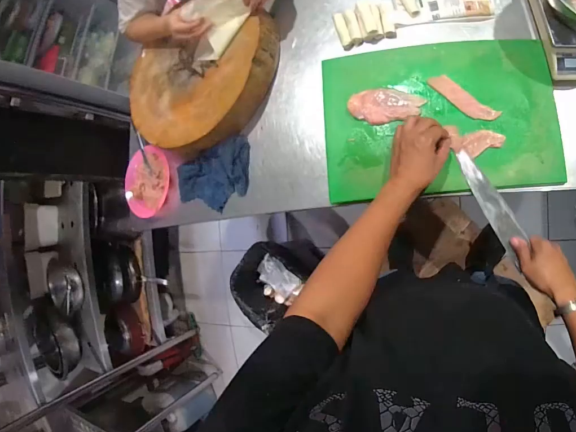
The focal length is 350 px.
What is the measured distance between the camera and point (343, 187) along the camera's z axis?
624 mm

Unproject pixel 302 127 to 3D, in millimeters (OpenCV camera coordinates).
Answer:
(22, -173, 673)

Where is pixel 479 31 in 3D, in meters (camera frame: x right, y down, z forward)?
(0.338, -0.374, 0.532)

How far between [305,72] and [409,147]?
29.6 centimetres

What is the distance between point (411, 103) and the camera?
57.4 centimetres

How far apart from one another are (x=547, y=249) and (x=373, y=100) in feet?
1.304

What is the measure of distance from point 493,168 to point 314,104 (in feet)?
1.179

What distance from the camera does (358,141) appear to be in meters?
0.615

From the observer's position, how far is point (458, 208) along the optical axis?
4.162 ft

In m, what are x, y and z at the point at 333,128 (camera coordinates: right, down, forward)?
(0.079, -0.165, 0.636)

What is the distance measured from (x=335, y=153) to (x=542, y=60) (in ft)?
1.435

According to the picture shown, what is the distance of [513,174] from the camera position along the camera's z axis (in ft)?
1.630

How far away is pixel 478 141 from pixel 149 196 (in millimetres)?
729

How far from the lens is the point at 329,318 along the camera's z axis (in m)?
0.403

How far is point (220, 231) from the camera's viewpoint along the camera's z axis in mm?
1719

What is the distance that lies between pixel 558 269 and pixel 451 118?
319 millimetres

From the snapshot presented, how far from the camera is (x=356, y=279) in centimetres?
42.4

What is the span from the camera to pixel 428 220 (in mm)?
1333
